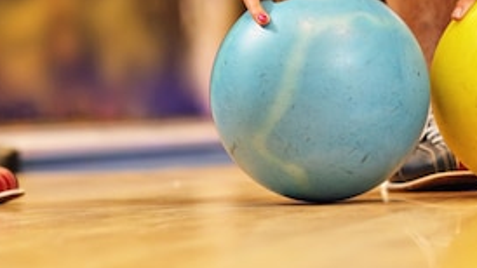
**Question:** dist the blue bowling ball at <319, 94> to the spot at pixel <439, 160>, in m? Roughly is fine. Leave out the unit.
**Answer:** 0.3

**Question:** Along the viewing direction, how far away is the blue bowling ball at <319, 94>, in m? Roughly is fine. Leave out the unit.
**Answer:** 1.8

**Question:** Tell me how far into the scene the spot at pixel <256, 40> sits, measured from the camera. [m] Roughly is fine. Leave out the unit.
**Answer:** 1.8

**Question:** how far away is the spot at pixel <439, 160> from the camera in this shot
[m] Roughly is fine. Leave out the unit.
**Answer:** 2.1

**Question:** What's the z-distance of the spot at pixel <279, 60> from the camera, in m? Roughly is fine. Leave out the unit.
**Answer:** 1.8

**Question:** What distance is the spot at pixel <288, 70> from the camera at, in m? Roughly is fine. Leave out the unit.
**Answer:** 1.8

